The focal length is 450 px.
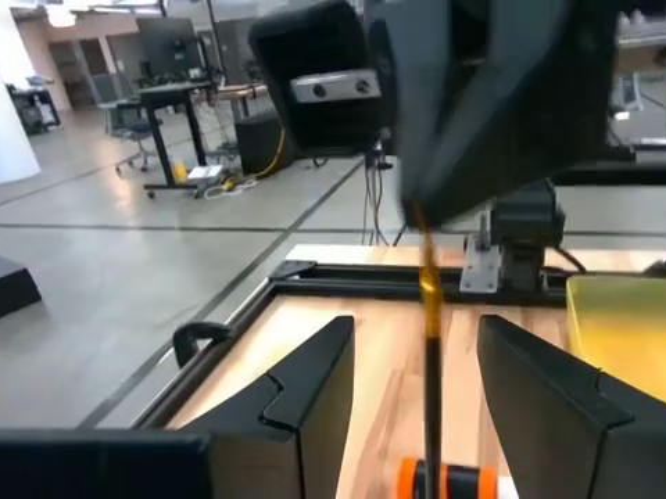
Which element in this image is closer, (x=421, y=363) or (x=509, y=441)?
(x=509, y=441)

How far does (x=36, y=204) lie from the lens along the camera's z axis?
178.53 inches

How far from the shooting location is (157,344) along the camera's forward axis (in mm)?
2232

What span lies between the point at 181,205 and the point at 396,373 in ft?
12.839

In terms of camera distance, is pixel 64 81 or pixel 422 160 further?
pixel 64 81

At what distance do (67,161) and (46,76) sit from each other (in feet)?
3.577

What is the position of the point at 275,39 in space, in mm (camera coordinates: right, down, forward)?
(-22, -82, 178)

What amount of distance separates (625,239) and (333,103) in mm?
2829

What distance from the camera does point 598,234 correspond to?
253.6 cm

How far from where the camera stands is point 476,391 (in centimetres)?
45.8

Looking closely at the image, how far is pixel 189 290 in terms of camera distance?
2.690 metres

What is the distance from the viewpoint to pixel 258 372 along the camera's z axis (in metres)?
0.544

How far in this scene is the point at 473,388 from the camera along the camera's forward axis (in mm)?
462

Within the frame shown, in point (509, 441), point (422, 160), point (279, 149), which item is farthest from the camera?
point (279, 149)

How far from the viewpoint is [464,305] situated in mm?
603

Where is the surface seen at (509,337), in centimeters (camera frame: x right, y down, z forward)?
(3.6, 1.8, 8.8)

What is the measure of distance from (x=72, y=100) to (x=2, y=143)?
132.5 centimetres
